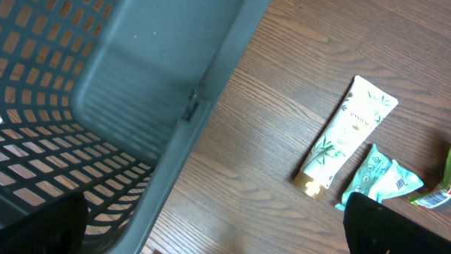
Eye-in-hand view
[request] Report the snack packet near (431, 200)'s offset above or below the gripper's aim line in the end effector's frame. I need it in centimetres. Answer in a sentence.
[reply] The gripper should go 20.0 centimetres down.
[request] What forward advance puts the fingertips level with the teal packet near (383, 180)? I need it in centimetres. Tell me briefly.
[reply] Roughly 21.9 centimetres.
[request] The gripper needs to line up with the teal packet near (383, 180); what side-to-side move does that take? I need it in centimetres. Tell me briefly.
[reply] Approximately 26.1 centimetres to the right.
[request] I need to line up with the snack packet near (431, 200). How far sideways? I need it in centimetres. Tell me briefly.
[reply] Close to 33.5 centimetres to the right.
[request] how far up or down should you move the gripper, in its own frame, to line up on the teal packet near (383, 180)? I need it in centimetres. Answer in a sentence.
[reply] Go 17.1 centimetres down.
